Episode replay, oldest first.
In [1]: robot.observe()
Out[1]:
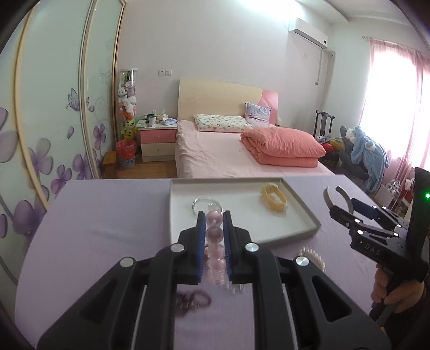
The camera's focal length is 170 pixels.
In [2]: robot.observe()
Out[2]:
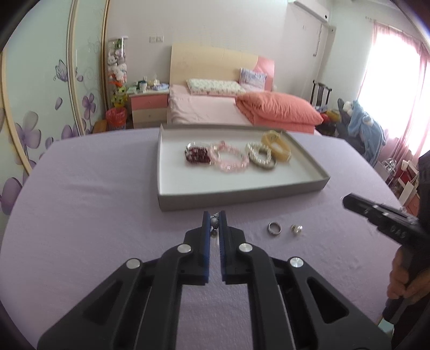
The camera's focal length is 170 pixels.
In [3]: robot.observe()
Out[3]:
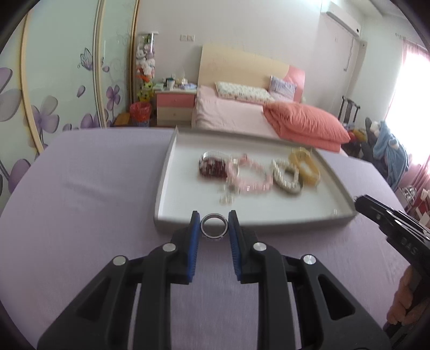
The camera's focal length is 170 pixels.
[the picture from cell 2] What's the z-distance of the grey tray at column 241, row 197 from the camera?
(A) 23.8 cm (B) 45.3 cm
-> A
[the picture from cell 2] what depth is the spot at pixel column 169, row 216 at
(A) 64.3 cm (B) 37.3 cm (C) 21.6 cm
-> C
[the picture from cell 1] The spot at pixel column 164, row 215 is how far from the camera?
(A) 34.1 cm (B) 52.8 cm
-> A
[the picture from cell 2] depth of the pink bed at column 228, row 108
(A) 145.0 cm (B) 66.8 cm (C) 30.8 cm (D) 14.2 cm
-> A
